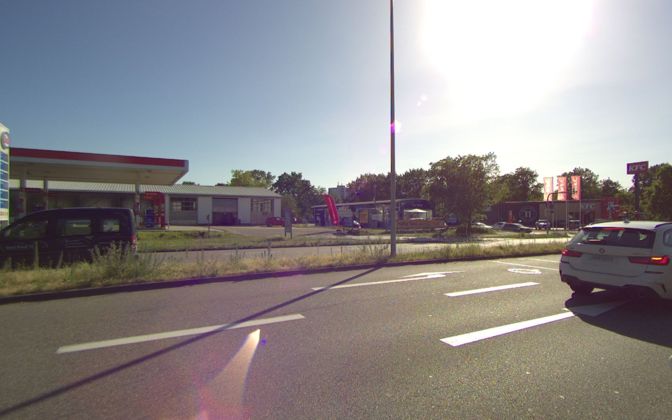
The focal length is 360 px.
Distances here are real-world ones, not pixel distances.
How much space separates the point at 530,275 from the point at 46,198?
44227 millimetres

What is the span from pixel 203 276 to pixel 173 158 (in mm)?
26703

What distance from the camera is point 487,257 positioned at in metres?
12.6

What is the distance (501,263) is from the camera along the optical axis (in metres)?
11.0

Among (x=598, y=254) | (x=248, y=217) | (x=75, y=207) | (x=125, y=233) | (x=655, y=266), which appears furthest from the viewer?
(x=248, y=217)

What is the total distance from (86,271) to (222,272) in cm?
262

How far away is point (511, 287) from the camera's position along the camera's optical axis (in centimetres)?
741

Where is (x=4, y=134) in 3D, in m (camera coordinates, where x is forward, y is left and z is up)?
(20.25, 18.45, 4.01)

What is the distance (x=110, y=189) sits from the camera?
1912 inches

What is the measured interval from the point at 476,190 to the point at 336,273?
32448 mm

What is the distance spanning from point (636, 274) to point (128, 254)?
9.63 metres

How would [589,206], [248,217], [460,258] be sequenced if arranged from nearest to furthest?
[460,258] → [248,217] → [589,206]

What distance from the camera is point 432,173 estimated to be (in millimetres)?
39816

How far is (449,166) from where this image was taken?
36248mm

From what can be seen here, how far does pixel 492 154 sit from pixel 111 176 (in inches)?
1617

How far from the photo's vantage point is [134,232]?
32.9 ft

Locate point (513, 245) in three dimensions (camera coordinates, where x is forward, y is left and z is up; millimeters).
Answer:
(14421, -7219, -1381)

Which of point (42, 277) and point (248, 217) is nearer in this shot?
point (42, 277)

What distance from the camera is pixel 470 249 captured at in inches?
504

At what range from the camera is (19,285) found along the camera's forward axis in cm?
634

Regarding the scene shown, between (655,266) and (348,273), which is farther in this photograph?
(348,273)

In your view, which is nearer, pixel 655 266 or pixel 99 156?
pixel 655 266

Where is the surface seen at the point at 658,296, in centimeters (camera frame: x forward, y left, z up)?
(558, -512, -132)
